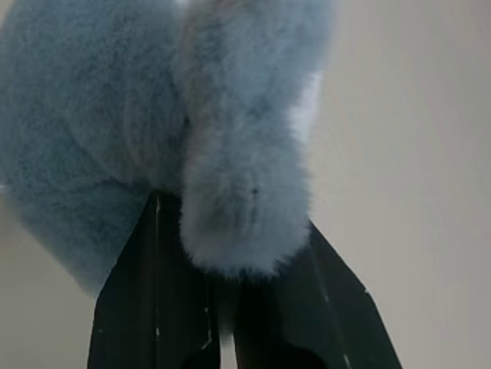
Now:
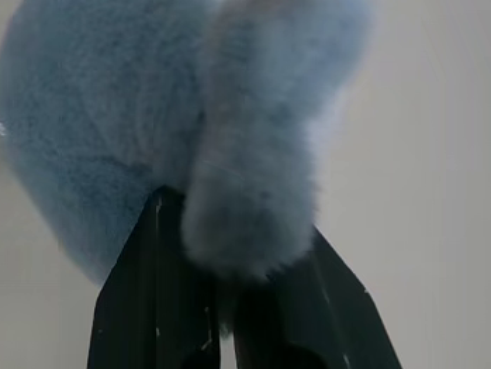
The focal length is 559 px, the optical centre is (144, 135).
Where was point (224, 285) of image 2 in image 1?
on the gripper
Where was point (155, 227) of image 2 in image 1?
on the gripper
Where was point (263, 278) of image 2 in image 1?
on the gripper
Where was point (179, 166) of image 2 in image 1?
on the gripper
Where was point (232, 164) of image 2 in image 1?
moved
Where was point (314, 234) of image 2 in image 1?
on the gripper
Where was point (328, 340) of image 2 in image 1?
on the gripper
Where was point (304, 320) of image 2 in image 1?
on the gripper
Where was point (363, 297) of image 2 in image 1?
on the gripper
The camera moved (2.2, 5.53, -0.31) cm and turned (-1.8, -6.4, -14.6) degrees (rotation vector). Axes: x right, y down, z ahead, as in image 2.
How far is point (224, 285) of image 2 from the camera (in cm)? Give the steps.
Match in image 1: it moves with the camera, so can't triangulate
Depth by eye ≈ 6.8 cm
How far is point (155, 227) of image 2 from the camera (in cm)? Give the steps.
Match in image 1: it moves with the camera, so can't triangulate
Depth by eye ≈ 7.1 cm
